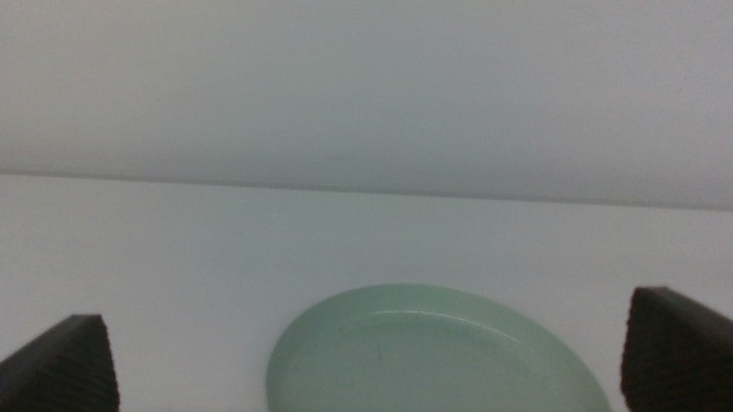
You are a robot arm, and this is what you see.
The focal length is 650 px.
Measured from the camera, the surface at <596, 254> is 0.528 m away.
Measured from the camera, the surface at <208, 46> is 0.549 m away.
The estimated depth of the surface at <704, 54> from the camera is 0.588 m.
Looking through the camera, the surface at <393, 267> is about 0.479 m away.
